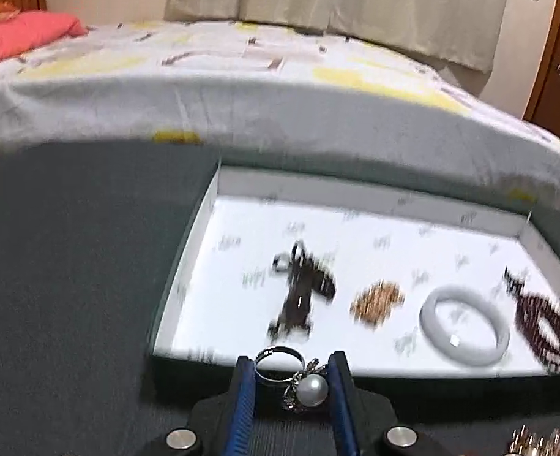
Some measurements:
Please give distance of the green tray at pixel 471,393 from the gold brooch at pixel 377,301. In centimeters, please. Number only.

9.0

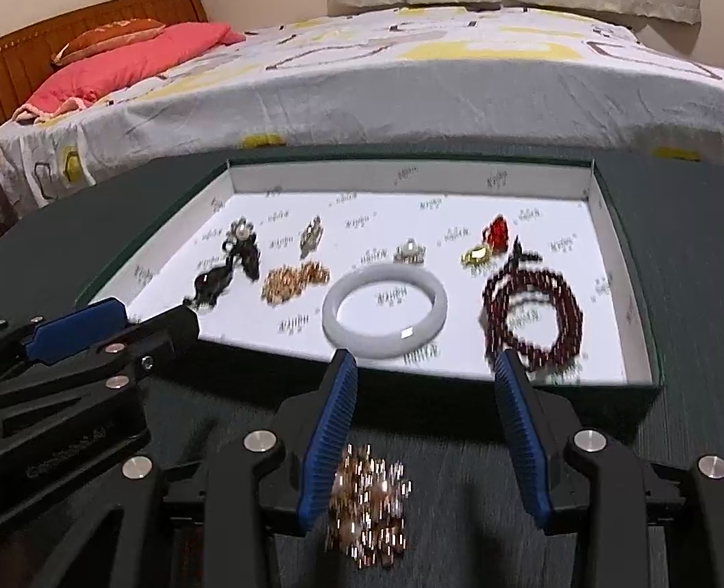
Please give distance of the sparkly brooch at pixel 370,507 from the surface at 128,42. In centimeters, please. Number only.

161.2

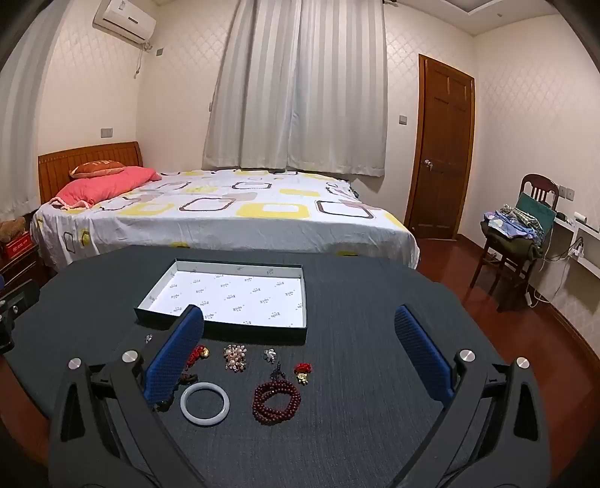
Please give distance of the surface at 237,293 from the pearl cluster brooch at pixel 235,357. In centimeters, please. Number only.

18.4

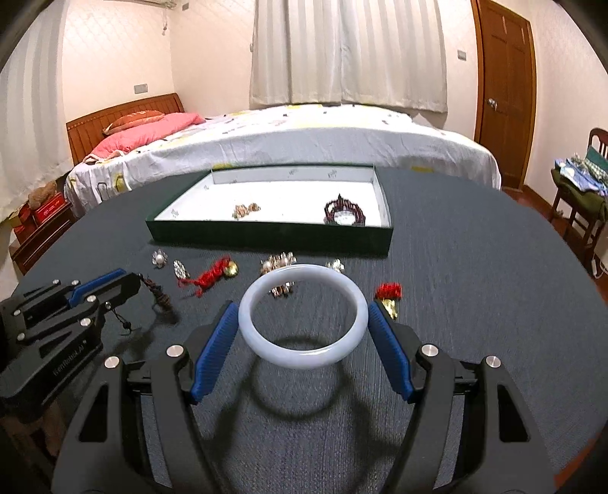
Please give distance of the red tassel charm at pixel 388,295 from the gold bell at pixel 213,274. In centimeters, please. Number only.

17.0

